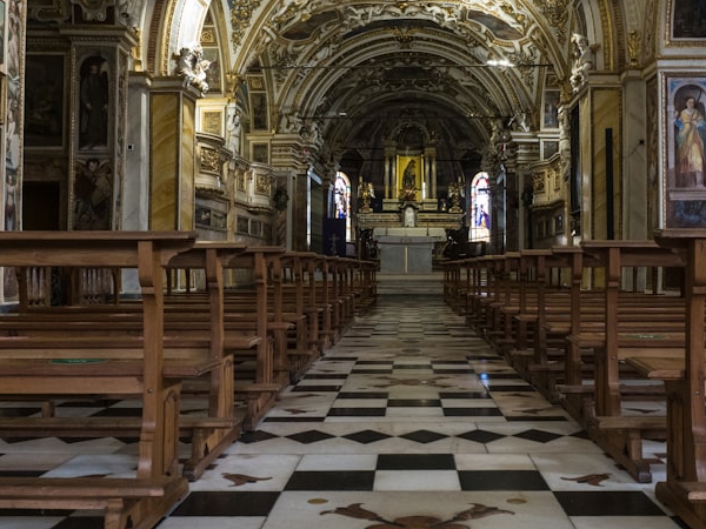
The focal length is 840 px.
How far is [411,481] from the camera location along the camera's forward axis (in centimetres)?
351

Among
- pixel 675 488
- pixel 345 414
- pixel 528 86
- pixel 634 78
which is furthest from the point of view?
pixel 528 86

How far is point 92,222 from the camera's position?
41.6ft

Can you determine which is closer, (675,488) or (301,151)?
(675,488)

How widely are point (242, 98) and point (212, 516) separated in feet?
73.3

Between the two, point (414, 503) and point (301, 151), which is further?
point (301, 151)

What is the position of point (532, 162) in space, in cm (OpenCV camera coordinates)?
(573, -325, 2654)

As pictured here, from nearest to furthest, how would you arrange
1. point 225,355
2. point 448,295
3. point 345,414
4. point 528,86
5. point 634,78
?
1. point 225,355
2. point 345,414
3. point 634,78
4. point 448,295
5. point 528,86

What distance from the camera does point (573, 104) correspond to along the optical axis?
16639 millimetres

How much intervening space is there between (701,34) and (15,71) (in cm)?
990

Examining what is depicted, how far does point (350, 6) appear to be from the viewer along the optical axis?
22491mm

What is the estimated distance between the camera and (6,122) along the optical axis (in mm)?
8551

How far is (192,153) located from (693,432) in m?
12.8

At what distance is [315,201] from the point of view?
3139cm

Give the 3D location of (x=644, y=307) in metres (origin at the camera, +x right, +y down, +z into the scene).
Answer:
(2.36, 0.35, 6.73)

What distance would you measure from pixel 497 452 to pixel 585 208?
11.9m

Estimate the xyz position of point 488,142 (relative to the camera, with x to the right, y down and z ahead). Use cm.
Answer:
(561, -503, 3440)

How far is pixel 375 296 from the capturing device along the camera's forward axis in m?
22.1

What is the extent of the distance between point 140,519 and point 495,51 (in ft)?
77.0

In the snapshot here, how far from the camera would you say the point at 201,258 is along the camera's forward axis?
4437 mm

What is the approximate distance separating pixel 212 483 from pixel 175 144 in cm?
1127

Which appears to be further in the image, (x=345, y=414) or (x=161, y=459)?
(x=345, y=414)

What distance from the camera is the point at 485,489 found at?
3.37 metres
